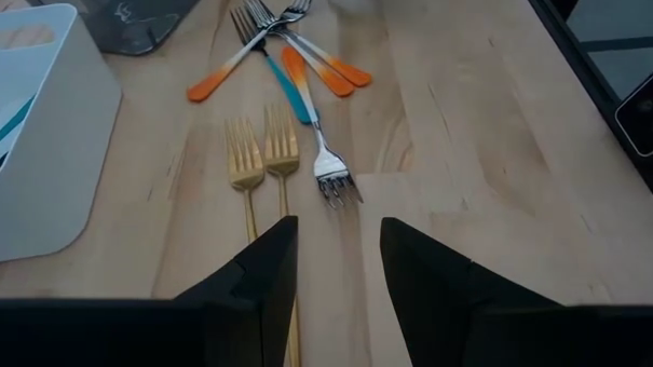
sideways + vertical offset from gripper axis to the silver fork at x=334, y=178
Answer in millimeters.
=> You'd move 5mm right and 35mm down.
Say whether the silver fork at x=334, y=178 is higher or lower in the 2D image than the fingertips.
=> In the 2D image, the silver fork at x=334, y=178 appears higher than the fingertips.
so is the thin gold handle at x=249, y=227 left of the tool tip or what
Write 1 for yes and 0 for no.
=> 1
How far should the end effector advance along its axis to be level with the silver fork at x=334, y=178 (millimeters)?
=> Roughly 147mm.
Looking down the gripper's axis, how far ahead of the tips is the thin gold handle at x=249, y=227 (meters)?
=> Looks like 0.122m.
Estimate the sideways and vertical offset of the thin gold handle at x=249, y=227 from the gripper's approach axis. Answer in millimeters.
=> Move the gripper 55mm left and 63mm down.
